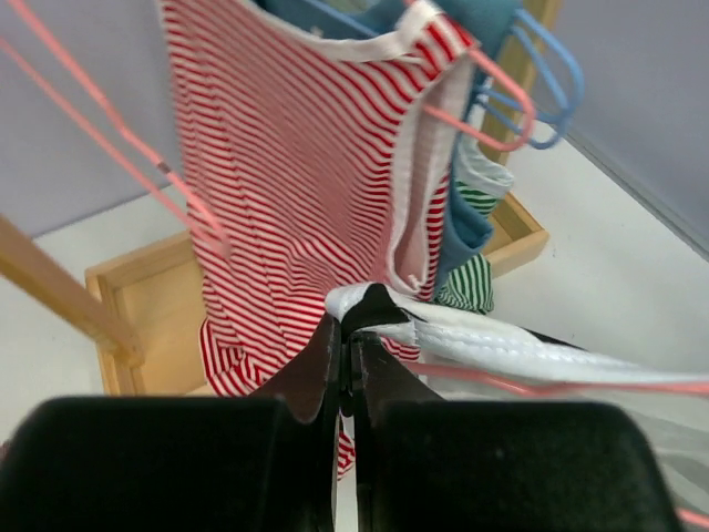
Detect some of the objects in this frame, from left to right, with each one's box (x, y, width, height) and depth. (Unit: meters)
1. wooden clothes rack: [0, 0, 562, 395]; 0.579 m
2. red striped shirt: [162, 0, 309, 396]; 0.342 m
3. blue garment: [256, 0, 266, 293]; 0.354 m
4. green striped garment: [434, 139, 80, 175]; 0.328 m

